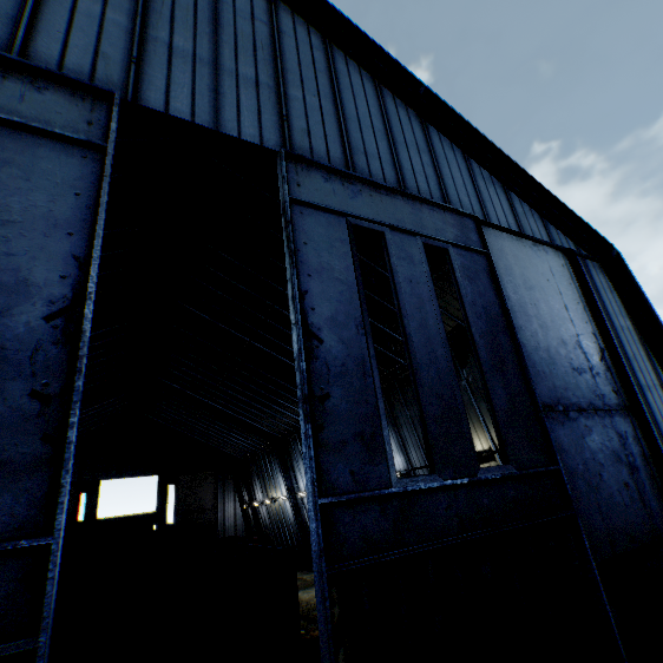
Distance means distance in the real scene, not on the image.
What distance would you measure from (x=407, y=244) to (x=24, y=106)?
5623 mm

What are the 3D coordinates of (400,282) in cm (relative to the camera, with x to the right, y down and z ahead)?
(119, -82, 642)

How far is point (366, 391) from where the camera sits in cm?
516

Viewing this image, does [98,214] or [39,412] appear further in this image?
[98,214]

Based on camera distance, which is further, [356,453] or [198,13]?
[198,13]

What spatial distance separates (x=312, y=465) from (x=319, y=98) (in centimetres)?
726

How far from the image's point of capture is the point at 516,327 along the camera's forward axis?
771cm

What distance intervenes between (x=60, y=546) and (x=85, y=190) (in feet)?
12.4

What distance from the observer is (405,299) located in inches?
248

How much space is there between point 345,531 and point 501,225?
26.6 ft

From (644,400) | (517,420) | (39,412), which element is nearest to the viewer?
(39,412)

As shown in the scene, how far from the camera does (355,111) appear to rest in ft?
27.4

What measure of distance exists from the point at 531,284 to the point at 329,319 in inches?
229

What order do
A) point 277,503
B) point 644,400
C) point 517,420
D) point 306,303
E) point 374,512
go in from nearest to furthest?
point 374,512 → point 306,303 → point 517,420 → point 644,400 → point 277,503

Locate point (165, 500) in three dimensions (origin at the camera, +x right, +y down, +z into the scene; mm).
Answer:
(-19125, 19733, 43804)

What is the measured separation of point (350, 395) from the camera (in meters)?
5.02

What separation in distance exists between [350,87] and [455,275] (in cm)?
501

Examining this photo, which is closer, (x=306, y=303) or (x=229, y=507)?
(x=306, y=303)

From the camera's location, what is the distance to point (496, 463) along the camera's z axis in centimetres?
1544

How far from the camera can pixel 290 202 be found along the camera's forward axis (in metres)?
6.05

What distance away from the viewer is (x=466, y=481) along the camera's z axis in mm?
5204

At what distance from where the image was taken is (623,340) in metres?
9.74

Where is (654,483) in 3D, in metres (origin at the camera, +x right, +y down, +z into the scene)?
(6.85, 3.22, 7.63)
